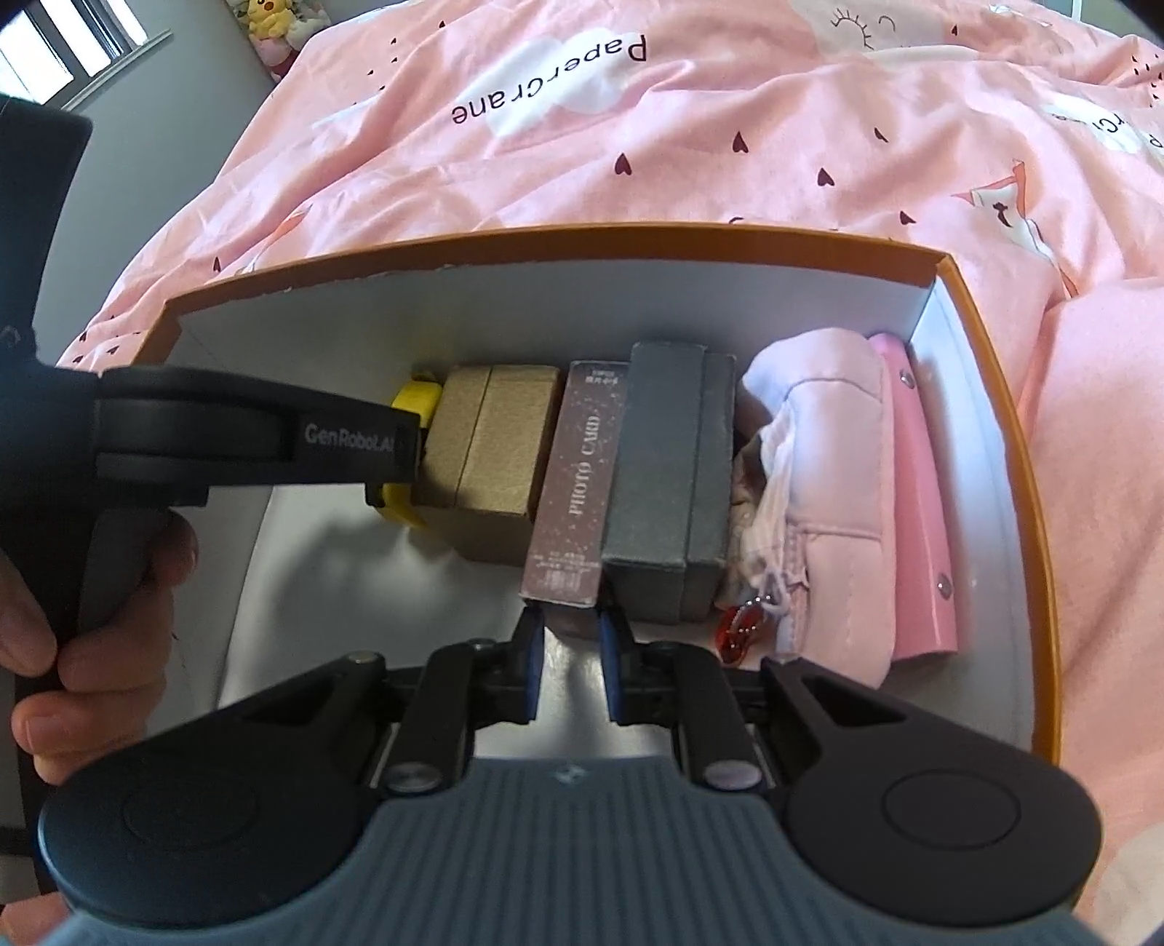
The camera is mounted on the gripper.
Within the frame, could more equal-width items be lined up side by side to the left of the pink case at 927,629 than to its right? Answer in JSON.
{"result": "yes"}
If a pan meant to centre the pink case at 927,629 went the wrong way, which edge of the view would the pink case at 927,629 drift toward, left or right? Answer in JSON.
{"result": "right"}
